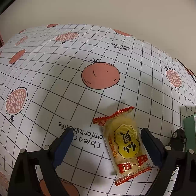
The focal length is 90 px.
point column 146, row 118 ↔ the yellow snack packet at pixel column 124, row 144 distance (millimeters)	68
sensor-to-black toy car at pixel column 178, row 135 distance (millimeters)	99
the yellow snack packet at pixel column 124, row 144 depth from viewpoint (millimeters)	95
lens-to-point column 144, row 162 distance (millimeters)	83
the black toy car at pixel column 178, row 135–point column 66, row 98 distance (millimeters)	196
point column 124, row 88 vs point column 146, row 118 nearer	point column 146, row 118
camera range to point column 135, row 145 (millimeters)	93
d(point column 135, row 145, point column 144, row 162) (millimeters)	29
